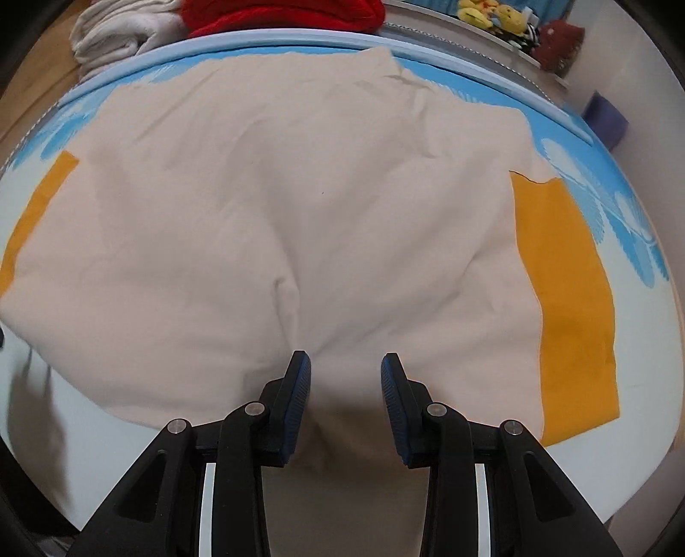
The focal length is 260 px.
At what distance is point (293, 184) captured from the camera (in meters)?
0.158

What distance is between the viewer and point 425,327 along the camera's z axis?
0.452 ft

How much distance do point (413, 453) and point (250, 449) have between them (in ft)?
0.148

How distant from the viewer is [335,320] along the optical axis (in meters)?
0.132

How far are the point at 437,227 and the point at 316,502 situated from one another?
0.170 m

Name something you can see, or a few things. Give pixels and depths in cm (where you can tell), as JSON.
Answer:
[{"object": "beige cloth", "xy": [278, 193], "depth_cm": 15.7}, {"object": "orange panel", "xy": [565, 299]}]

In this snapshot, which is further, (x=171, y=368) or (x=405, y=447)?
(x=171, y=368)

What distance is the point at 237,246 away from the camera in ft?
0.466

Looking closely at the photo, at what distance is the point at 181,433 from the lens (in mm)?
61

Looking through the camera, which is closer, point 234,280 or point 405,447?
point 405,447

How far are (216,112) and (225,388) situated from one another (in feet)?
0.796

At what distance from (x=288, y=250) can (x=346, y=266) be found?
3.3 cm

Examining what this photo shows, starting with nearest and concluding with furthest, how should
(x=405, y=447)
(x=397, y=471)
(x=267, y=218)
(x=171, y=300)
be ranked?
(x=405, y=447) → (x=397, y=471) → (x=171, y=300) → (x=267, y=218)

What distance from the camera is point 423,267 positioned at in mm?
145

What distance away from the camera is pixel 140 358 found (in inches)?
4.45

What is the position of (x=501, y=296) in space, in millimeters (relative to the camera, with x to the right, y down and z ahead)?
(102, 4, 149)

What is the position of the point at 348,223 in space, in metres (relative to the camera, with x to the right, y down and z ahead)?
(0.003, -0.038, 0.150)

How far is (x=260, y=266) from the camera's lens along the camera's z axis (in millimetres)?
138
